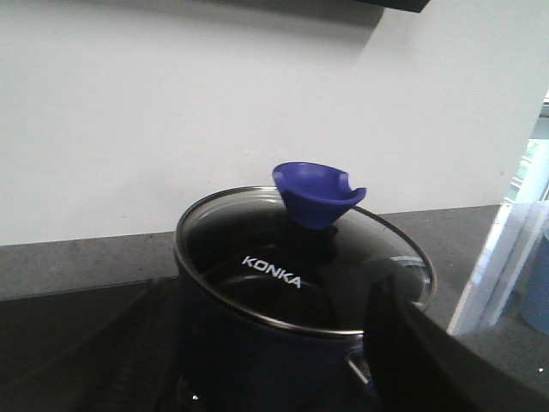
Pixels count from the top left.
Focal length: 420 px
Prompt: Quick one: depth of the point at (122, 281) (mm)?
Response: 442 millimetres

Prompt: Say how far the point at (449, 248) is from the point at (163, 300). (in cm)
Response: 57.8 centimetres

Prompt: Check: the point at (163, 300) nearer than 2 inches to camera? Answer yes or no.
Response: no

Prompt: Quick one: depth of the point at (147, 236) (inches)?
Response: 20.4 inches

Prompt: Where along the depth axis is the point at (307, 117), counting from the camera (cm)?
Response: 54.8 centimetres

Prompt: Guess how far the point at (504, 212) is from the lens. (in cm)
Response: 75.0 centimetres

